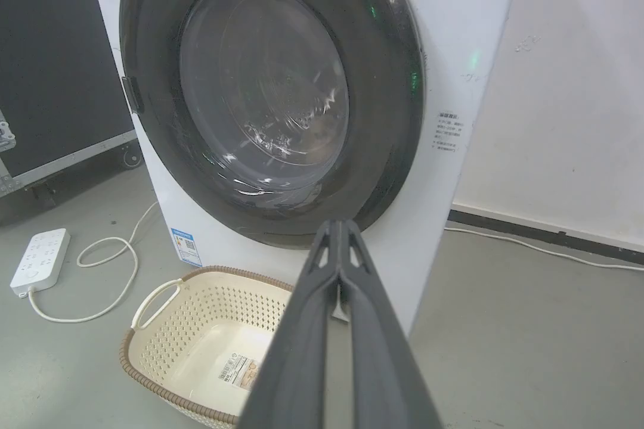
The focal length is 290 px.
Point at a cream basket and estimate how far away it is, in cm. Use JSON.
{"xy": [191, 353], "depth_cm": 59.7}
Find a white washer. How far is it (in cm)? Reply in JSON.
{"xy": [260, 103], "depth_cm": 49.2}
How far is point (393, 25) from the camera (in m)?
0.294
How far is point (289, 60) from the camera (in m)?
0.428
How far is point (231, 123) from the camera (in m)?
0.534
